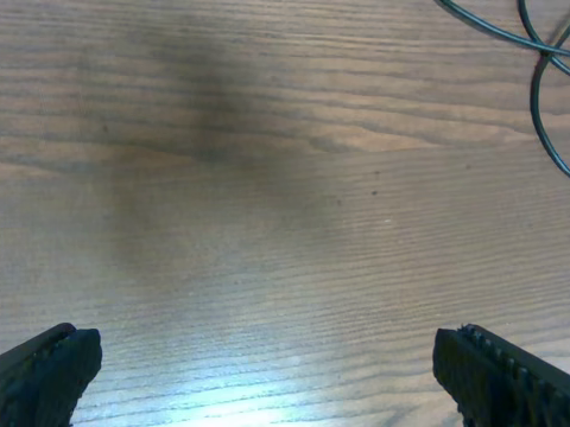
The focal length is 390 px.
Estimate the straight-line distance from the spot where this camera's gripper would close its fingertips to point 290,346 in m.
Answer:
0.160

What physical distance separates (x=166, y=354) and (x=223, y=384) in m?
0.039

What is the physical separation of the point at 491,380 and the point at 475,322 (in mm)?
235

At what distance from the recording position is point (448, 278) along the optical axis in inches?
11.17

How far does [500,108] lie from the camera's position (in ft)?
1.059

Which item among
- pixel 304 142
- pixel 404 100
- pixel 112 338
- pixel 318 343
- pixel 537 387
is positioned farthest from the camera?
pixel 404 100

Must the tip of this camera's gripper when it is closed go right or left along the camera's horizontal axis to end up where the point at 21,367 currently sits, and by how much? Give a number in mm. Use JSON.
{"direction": "left", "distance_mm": 45}

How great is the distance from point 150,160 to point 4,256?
0.099 metres

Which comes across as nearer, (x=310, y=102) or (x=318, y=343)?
(x=318, y=343)

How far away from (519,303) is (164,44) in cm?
31.9

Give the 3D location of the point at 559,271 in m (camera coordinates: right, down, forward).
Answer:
(0.217, 0.046, 0.311)

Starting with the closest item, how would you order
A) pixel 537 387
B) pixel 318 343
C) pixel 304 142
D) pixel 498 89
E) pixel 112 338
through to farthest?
pixel 537 387
pixel 112 338
pixel 318 343
pixel 304 142
pixel 498 89

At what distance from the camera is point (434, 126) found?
0.303m

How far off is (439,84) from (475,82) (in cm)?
3.5

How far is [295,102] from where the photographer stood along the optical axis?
27.5 cm

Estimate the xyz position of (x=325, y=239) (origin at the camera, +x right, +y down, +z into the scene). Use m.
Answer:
(0.028, 0.017, 0.264)

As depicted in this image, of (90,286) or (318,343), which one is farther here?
(318,343)

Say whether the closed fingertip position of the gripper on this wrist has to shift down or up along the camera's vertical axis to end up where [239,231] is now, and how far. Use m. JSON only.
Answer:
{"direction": "up", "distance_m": 0.022}

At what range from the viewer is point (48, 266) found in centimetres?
21.8

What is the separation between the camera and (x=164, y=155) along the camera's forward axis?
0.805ft

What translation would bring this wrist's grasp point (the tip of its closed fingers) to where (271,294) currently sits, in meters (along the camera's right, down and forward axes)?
(-0.004, 0.019, 0.153)

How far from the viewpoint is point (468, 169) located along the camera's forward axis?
30.4 centimetres

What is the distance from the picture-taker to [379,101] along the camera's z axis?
0.965 ft

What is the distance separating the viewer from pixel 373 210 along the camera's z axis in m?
0.277

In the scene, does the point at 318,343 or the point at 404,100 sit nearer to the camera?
the point at 318,343

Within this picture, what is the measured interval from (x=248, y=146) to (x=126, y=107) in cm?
8.3

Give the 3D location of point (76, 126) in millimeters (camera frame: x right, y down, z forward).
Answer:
(-130, -54, 234)
